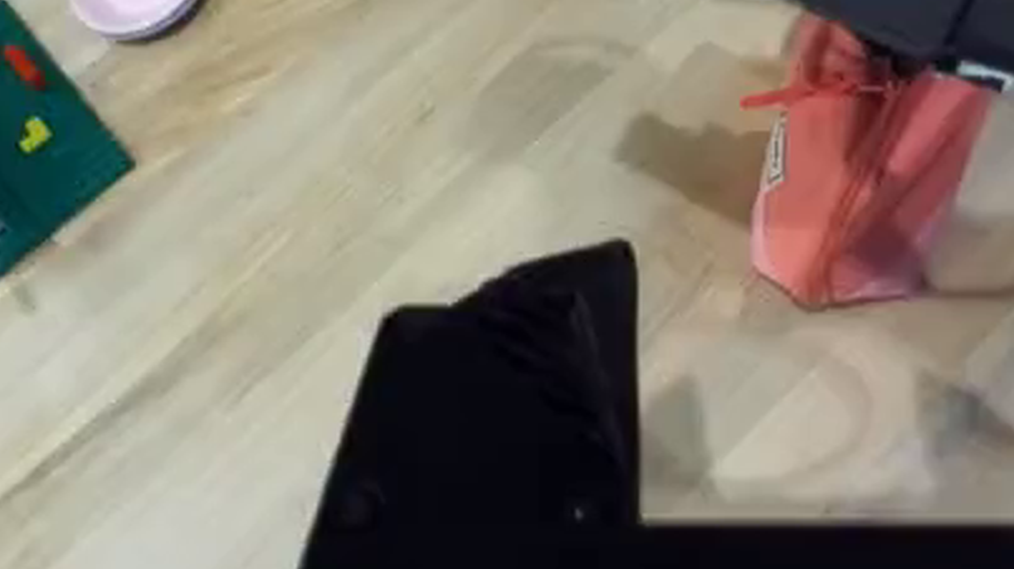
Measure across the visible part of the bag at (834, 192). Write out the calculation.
Real size ~ 10.9 cm
Edges: (795, 300), (882, 61)
Apparent size = sqrt((882 - 795)**2 + (300 - 61)**2) = 254 px
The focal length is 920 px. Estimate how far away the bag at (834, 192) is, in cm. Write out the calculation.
Depth = focal length * real size / apparent size = 920 * 10.9 / 254 = 39.5 cm
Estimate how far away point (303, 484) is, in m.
0.430
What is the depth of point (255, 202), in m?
0.488
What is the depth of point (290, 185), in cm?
48.9
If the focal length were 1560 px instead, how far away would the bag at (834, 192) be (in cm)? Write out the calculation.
Depth = focal length * real size / apparent size = 1560 * 10.9 / 254 = 66.9 cm
